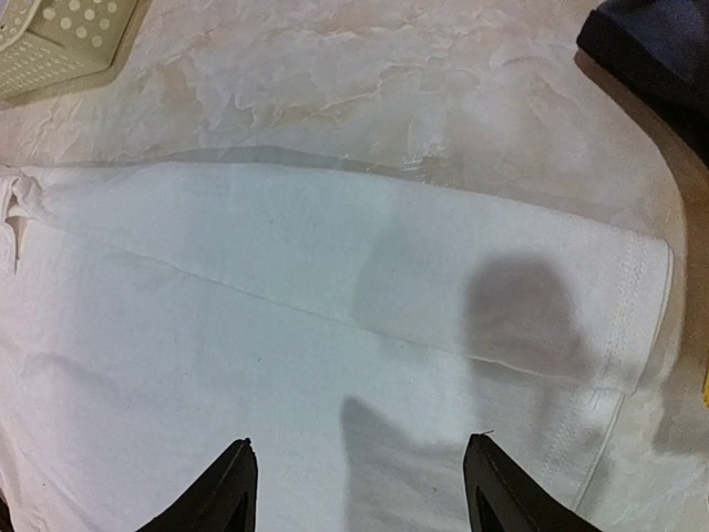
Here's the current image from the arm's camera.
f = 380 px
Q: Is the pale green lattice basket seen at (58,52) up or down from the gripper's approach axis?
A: Move up.
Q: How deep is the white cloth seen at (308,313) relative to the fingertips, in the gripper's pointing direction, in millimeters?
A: 78 millimeters.
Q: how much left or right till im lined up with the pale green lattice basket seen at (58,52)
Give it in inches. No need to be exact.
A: From here, 8 inches to the left.
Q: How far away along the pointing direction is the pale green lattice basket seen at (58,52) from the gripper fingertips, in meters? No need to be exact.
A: Approximately 0.15 meters.
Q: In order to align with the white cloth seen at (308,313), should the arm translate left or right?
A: Left, I think.
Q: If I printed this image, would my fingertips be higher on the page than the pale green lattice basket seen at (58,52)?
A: No.
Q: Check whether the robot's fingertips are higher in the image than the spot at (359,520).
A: Yes.
